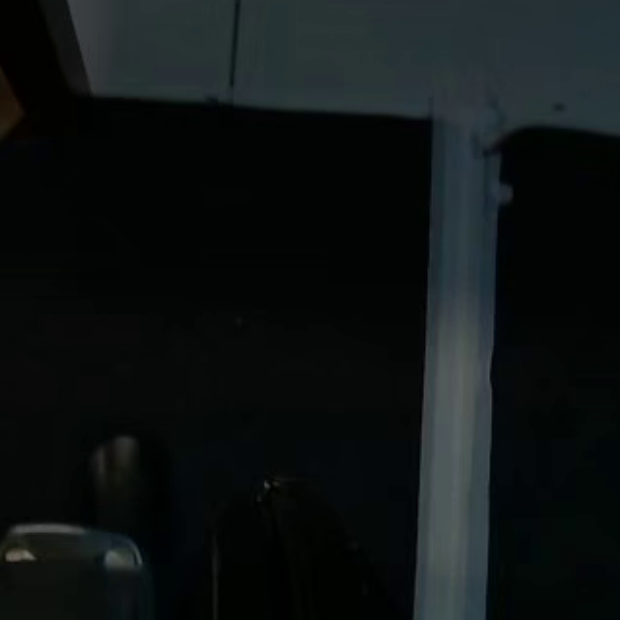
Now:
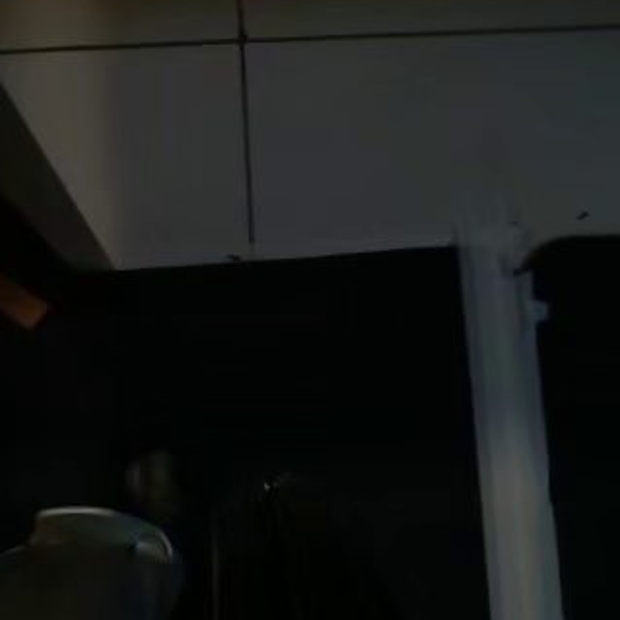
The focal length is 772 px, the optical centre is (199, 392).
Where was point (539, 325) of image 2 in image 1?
[501, 208]
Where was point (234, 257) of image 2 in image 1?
[212, 99]
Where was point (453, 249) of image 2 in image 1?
[428, 122]
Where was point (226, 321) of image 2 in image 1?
[196, 160]
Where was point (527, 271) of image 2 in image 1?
[497, 153]
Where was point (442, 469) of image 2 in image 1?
[390, 334]
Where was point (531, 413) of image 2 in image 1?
[484, 291]
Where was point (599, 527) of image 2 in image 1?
[536, 413]
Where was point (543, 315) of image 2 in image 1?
[506, 199]
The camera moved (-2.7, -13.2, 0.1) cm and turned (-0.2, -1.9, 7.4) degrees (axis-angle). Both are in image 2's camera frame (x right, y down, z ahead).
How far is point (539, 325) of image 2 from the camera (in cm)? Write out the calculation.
In image 1: (501, 208)
Lens distortion: small
Corrected for the turn = (501, 208) rotated by (0.2, 1.9, -7.4) degrees = (504, 163)
Disparity in y = 163 - 325 = -162 px
Pixels from centre = 163 - 392 = -229 px
Depth = (focal length * move down - pixels from centre * move ahead) / disparity = (772 * (-13.2) - (-229) * 0.1) / (-162) = (-10190.4 - (-22.9)) / (-162) = -10167.5 / (-162) = 62.8 cm
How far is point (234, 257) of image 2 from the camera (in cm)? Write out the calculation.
In image 1: (212, 99)
Lens distortion: small
Corrected for the turn = (212, 99) rotated by (0.2, 1.9, -7.4) degrees = (199, 95)
Disparity in y = 95 - 257 = -162 px
Pixels from centre = 95 - 392 = -297 px
Depth = (focal length * move down - pixels from centre * move ahead) / disparity = (772 * (-13.2) - (-297) * 0.1) / (-162) = (-10190.4 - (-29.7)) / (-162) = -10160.7 / (-162) = 62.7 cm
